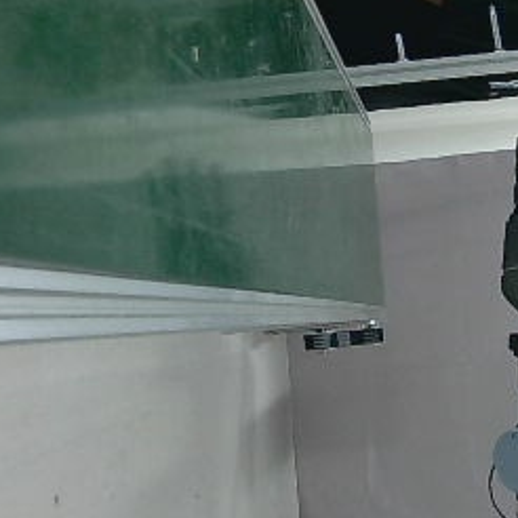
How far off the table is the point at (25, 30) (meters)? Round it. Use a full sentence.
The point at (25, 30) is 0.00 m above the table.
